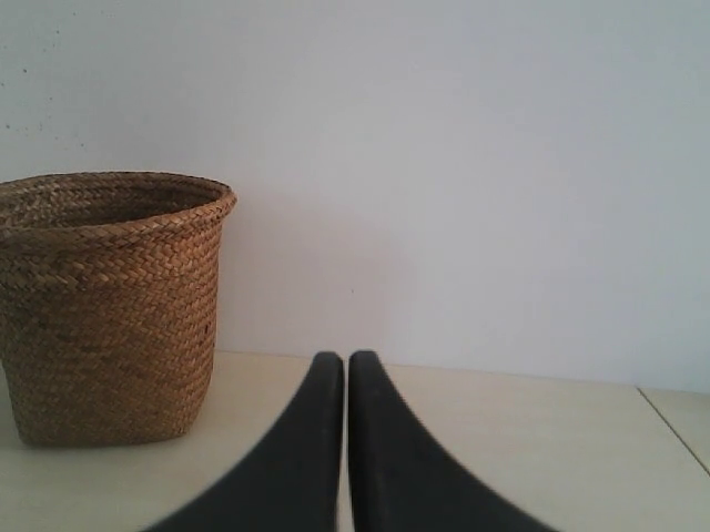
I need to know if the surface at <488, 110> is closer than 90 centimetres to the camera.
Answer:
yes
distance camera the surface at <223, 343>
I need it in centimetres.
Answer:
Somewhere near 72.3 centimetres.
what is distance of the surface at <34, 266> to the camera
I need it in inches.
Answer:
17.0 inches from the camera.
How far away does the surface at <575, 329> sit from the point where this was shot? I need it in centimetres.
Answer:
68.7 centimetres or so.
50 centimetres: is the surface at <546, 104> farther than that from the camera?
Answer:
yes
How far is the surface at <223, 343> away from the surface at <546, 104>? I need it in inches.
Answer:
My estimate is 19.3 inches.
